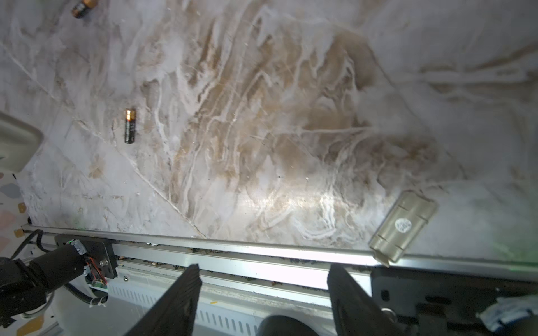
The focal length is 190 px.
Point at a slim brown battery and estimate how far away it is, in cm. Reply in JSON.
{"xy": [129, 112], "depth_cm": 24.2}
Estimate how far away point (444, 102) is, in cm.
12.8
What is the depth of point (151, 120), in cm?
23.8
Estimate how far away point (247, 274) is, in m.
0.22
